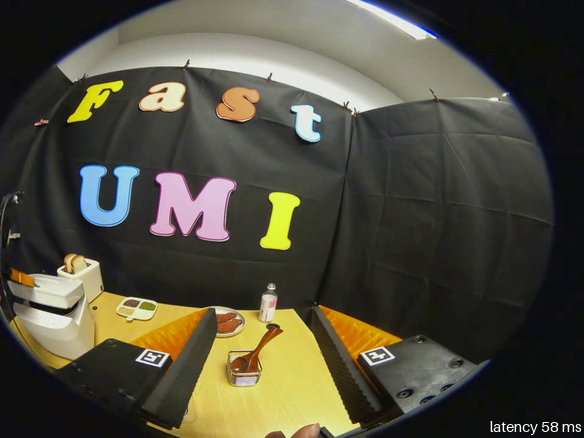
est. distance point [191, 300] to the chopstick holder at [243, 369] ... 23.0 in
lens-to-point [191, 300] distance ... 30.5 in
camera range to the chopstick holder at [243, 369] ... 12.8 in
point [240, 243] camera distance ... 34.6 in
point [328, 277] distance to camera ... 42.5 in
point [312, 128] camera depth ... 41.9 in
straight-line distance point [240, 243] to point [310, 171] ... 22.5 in
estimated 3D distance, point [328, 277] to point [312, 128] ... 39.5 in
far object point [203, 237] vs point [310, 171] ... point [310, 171]
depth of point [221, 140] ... 31.6 in
